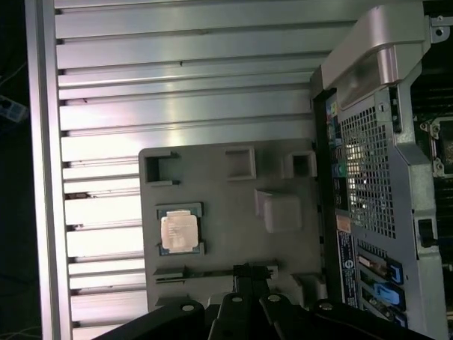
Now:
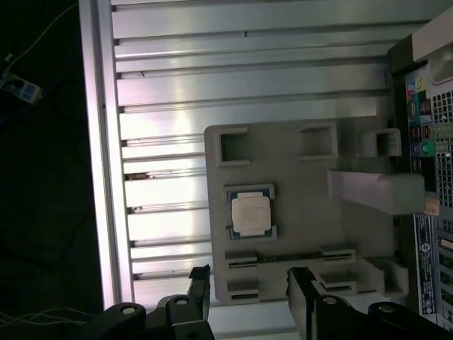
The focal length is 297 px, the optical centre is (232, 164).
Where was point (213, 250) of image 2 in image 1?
[146, 266]
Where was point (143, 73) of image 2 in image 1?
[85, 100]
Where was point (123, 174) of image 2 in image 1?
[64, 194]
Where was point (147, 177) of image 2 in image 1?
[88, 196]
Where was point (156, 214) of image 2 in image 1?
[94, 231]
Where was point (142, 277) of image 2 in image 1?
[80, 292]
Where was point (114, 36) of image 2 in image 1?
[58, 66]
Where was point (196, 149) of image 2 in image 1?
[134, 170]
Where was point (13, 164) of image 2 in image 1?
out of view
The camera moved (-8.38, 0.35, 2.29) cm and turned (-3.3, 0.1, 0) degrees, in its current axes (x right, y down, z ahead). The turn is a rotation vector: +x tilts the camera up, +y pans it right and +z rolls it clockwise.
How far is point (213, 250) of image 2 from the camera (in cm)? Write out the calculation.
In image 1: (146, 266)
Lens distortion: small
Without the rotation = (146, 266) rotated by (3.3, -0.1, 0) degrees = (147, 247)
Disparity in x = 147 - 213 = -66 px
Pixels from centre = 147 - 232 = -85 px
Depth = (focal length · move right - pixels from centre · move ahead) / disparity = (297 · (-8.38) - (-85) · 2.29) / (-66) = (-2488.86 - (-194.65)) / (-66) = -2294.21 / (-66) = 34.8 cm
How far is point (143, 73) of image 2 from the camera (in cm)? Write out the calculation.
In image 1: (85, 100)
Lens distortion: small
Without the rotation = (85, 100) rotated by (3.3, -0.1, 0) degrees = (82, 82)
Disparity in x = 82 - 143 = -61 px
Pixels from centre = 82 - 232 = -150 px
Depth = (focal length · move right - pixels from centre · move ahead) / disparity = (297 · (-8.38) - (-150) · 2.29) / (-61) = (-2488.86 - (-343.5)) / (-61) = -2145.36 / (-61) = 35.2 cm
